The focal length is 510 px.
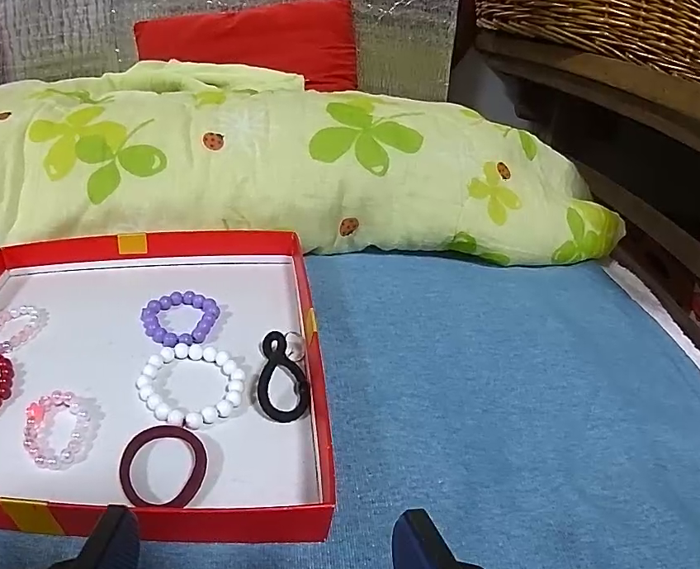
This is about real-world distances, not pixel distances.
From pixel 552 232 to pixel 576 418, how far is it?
238 millimetres

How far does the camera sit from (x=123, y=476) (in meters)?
0.216

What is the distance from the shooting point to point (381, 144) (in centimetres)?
44.8

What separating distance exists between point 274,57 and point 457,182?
0.565m

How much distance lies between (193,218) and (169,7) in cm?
70.6

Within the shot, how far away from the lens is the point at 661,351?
412mm

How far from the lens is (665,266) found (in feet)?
2.802

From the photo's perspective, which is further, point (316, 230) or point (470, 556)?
point (316, 230)

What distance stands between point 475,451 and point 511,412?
0.161 ft

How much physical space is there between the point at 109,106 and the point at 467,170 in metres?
0.353

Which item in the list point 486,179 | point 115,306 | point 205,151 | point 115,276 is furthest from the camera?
point 486,179

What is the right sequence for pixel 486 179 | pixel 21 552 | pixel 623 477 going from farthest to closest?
pixel 486 179 → pixel 623 477 → pixel 21 552

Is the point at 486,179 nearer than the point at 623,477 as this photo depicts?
No

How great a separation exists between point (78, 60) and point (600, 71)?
37.29 inches

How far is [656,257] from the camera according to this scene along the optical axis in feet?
2.949

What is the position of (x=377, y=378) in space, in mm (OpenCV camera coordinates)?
(18, 59, 319)

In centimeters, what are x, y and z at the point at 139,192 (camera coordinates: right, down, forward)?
(-17.9, -8.6, 41.2)

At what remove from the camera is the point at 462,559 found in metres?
0.210

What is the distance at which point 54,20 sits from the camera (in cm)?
82.1

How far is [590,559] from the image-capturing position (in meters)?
0.216

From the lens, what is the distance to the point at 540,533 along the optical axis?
229mm

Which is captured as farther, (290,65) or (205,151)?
(290,65)

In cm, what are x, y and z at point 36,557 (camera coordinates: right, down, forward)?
(-14.1, 12.1, 17.3)
